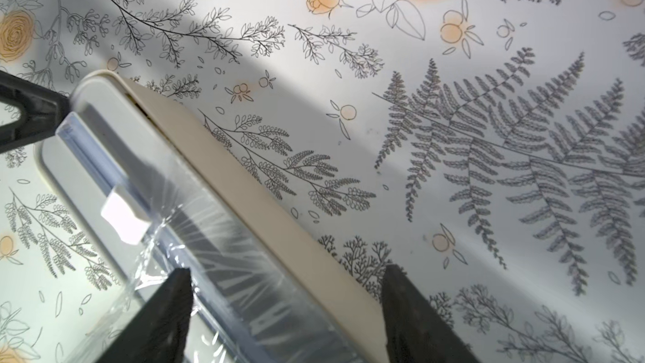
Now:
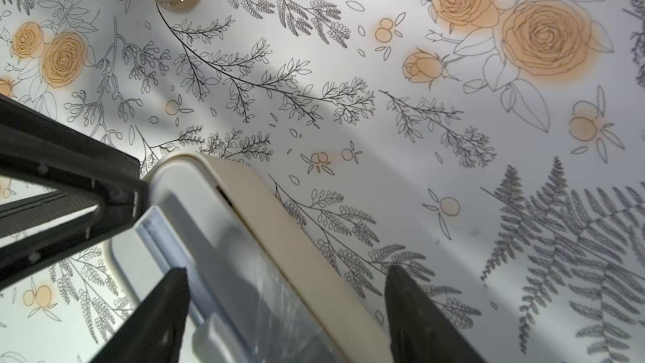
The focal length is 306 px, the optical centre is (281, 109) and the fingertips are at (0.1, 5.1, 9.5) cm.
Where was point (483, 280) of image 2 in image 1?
[377, 168]
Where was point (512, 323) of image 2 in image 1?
[400, 199]
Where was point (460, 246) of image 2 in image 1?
[357, 143]
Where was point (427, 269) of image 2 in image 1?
[331, 167]
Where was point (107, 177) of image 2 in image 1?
[27, 88]
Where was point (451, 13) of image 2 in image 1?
out of view
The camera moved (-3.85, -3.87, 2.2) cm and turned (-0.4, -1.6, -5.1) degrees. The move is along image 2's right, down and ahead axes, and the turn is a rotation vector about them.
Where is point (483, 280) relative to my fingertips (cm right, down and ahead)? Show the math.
Same point in image 1: (377, 168)
Lens distortion: small
Without the rotation = (377, 168) rotated by (0.4, 1.6, 5.1) degrees = (381, 175)
Parallax in y = 175 - 280 = -105 px
Pixels from centre = 175 - 109 = 66 px
Depth = (focal length * move down - pixels from centre * move ahead) / parallax = (306 * (-3.87) - 66 * 2.2) / (-105) = (-1184.22 - 145.2) / (-105) = -1329.42 / (-105) = 12.7 cm
Right of the camera: about 8.4 cm
Down from the camera: about 6.7 cm
From the fingertips = (right, down, depth) - fingertips = (8.4, 6.7, 12.7) - (0.1, 5.1, 9.5) = (8.3, 1.6, 3.2) cm
Would closing now pinch that exact spot? no
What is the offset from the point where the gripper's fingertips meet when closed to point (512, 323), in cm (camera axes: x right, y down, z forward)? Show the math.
Same point in image 1: (400, 199)
Lens distortion: small
Without the rotation = (400, 199) rotated by (0.4, 1.6, 5.1) degrees = (401, 208)
Parallax in y = 208 - 323 = -115 px
Pixels from centre = 208 - 109 = 99 px
Depth = (focal length * move down - pixels from centre * move ahead) / parallax = (306 * (-3.87) - 99 * 2.2) / (-115) = (-1184.22 - 217.8) / (-115) = -1402.02 / (-115) = 12.2 cm
Right of the camera: about 9.2 cm
Down from the camera: about 8.0 cm
From the fingertips = (right, down, depth) - fingertips = (9.2, 8.0, 12.2) - (0.1, 5.1, 9.5) = (9.1, 2.9, 2.7) cm
Would closing now pinch that exact spot? no
